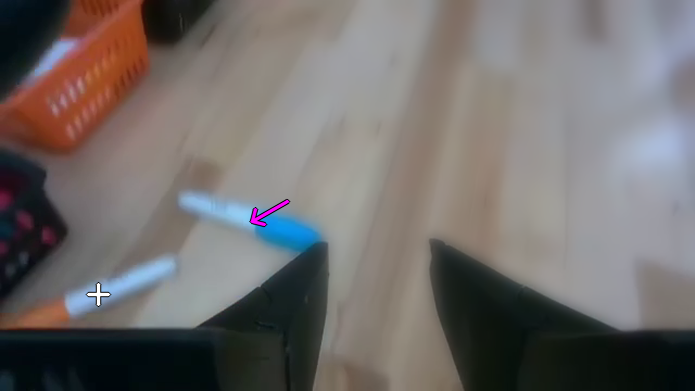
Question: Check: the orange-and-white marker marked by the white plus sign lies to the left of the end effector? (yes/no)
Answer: Yes

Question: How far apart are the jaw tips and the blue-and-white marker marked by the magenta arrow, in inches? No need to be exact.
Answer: I estimate 5 inches.

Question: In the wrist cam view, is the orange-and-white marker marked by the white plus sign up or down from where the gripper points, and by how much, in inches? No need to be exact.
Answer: Shift 2 inches down to line up.

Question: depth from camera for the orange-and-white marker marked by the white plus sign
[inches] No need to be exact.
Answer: Around 7 inches.

